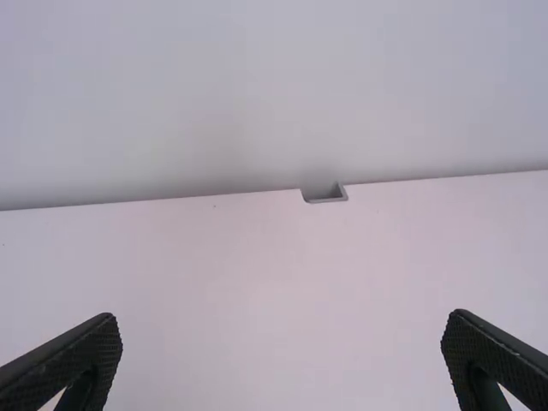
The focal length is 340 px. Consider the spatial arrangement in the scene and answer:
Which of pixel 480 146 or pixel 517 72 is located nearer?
pixel 517 72

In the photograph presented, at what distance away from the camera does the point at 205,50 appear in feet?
1.129

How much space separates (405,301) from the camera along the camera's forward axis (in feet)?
1.245

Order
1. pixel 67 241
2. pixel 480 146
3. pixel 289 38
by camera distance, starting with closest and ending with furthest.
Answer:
pixel 289 38 → pixel 67 241 → pixel 480 146

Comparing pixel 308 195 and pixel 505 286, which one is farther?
pixel 308 195

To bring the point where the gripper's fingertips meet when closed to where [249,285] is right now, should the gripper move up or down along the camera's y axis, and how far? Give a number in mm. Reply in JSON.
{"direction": "down", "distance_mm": 51}

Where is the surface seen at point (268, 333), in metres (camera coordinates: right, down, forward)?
(-0.013, 0.126, 0.337)

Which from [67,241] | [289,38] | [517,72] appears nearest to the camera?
[289,38]

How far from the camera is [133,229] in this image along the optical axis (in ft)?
1.328

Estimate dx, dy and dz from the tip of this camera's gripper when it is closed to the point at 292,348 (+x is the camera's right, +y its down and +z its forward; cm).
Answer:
(1.0, 10.4, 23.6)

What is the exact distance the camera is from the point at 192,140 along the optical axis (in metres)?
0.420

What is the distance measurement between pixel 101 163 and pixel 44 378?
40.2 centimetres

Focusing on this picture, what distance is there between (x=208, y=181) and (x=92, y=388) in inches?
15.94

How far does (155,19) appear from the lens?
1.029 ft

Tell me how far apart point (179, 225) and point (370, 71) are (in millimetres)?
301

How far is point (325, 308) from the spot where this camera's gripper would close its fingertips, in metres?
0.283

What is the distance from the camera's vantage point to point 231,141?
434mm

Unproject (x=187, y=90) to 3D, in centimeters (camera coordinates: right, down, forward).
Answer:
(-10.5, -13.2, 37.1)

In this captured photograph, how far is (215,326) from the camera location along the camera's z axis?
0.336 meters

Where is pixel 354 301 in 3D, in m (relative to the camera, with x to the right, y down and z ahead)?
(0.081, 0.104, 0.373)

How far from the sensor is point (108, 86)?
1.145 feet

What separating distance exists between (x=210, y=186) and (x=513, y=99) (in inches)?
18.22

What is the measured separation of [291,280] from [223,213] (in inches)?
5.07

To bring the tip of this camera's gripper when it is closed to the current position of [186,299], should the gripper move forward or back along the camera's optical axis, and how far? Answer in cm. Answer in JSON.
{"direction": "forward", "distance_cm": 25.7}

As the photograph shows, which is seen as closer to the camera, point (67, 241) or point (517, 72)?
point (67, 241)

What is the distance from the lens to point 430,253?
0.432 m

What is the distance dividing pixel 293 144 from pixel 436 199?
23.6 cm
